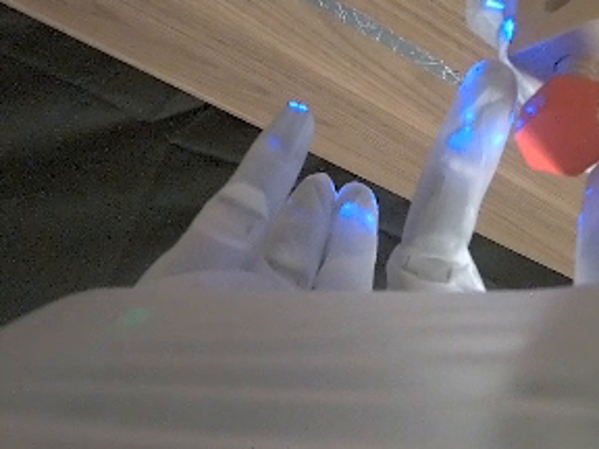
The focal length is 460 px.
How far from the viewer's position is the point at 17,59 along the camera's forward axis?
55.8cm

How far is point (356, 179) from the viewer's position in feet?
2.132

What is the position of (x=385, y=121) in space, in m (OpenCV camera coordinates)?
(0.098, -0.104, 0.504)

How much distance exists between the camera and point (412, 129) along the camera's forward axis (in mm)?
500

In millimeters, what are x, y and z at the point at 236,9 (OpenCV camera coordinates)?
(-51, -174, 427)

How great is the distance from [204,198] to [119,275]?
125mm

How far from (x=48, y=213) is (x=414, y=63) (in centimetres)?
41.2

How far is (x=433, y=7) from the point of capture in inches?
13.52

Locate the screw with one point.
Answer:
[564,121]

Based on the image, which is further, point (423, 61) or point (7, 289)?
point (7, 289)

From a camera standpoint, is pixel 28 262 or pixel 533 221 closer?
pixel 28 262

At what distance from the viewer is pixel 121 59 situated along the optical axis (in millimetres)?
580

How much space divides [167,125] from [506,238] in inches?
19.75

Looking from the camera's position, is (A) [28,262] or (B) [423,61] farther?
(A) [28,262]

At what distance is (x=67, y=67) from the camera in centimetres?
57.1

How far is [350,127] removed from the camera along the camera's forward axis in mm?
541

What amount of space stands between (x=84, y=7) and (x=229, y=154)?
0.199 m

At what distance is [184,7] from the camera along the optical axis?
450mm
